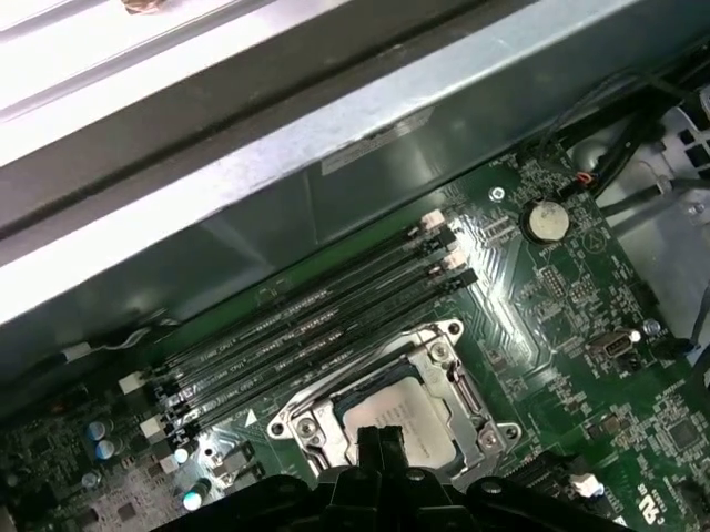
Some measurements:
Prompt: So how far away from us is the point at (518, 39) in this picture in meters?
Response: Roughly 0.065 m.

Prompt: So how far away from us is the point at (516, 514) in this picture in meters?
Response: Roughly 0.098 m.

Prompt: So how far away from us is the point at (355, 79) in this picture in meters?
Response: Roughly 0.062 m.

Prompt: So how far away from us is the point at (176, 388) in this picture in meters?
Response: Roughly 0.195 m.

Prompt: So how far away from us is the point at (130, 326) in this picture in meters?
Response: Roughly 0.162 m.

